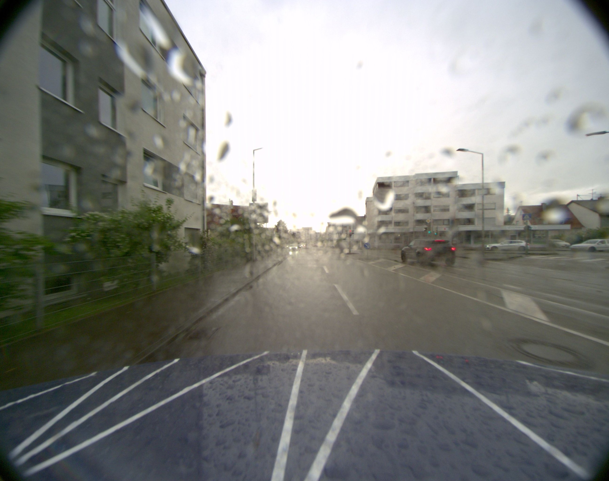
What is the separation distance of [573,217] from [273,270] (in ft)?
249

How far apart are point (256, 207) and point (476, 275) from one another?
533 inches

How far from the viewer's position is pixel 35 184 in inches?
191

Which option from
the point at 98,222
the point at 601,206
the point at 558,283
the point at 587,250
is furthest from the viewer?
the point at 601,206

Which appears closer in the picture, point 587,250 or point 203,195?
point 203,195

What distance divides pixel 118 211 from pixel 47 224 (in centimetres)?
148

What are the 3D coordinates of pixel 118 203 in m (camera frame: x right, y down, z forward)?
(-6.34, -1.34, 7.24)

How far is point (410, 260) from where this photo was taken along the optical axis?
14305mm

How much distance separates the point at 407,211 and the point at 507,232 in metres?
18.0

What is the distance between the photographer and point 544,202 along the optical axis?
54.4 metres

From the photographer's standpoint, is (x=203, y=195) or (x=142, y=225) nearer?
(x=142, y=225)

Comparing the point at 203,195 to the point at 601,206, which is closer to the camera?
the point at 203,195

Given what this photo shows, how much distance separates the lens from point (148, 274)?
578 cm

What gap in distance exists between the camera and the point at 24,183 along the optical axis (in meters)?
4.68

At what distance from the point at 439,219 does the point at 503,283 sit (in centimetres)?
4070

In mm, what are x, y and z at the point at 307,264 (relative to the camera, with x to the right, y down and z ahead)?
(142, 1547, 15105)

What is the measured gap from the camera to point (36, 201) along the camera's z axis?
16.0 feet

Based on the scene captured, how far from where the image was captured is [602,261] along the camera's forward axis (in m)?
16.2

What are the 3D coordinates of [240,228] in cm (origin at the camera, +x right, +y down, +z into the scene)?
(-996, -219, 3248)

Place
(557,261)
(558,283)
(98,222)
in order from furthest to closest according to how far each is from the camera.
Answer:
(557,261), (558,283), (98,222)

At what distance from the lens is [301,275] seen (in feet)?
34.7

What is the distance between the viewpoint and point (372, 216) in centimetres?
5316

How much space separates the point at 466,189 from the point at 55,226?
176ft
